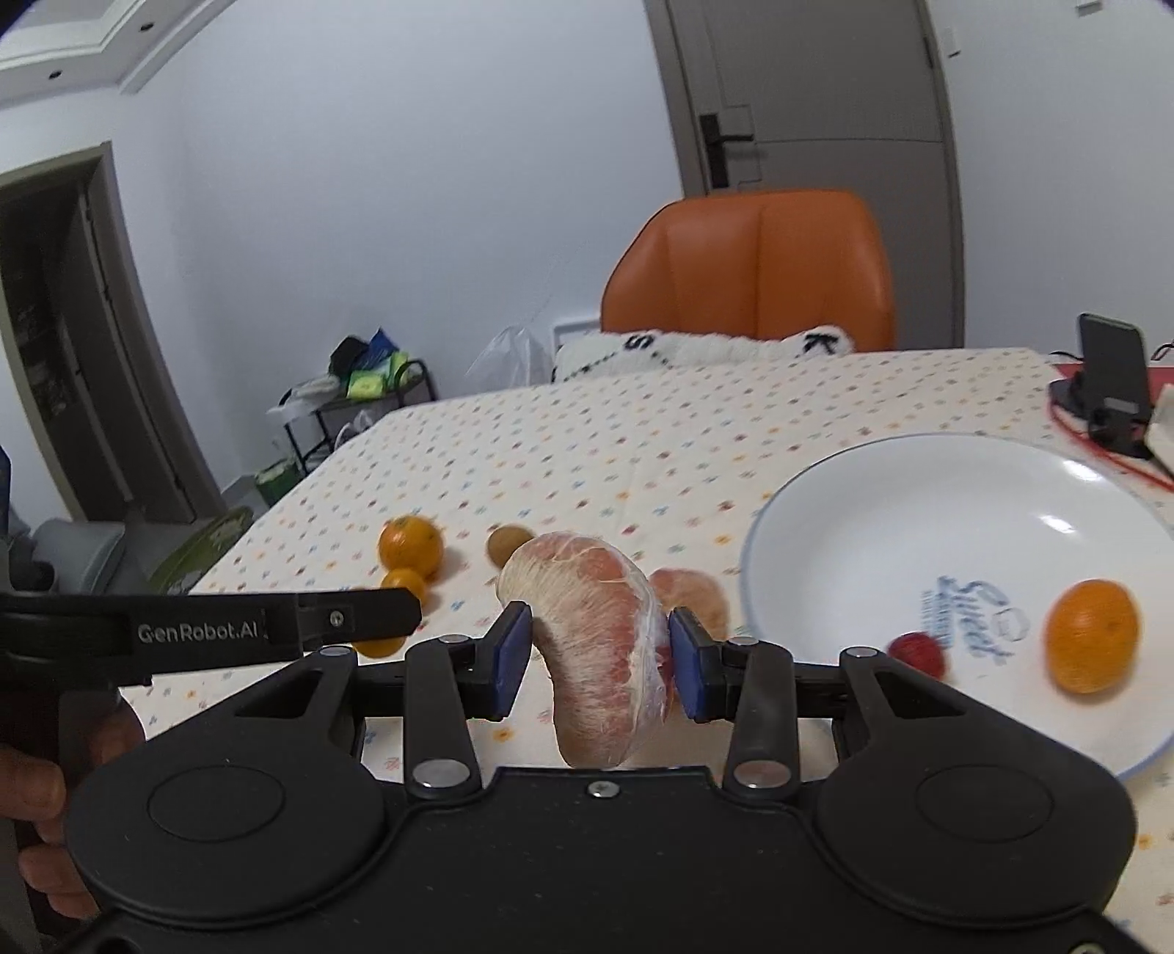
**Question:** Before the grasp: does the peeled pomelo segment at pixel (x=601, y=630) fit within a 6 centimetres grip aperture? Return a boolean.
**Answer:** True

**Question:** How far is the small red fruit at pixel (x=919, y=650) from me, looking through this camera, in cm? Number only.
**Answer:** 15.9

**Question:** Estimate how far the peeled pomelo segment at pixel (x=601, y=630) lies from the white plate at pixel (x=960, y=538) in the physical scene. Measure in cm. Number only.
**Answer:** 19.9

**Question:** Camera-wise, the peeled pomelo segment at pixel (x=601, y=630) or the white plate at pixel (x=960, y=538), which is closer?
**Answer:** peeled pomelo segment

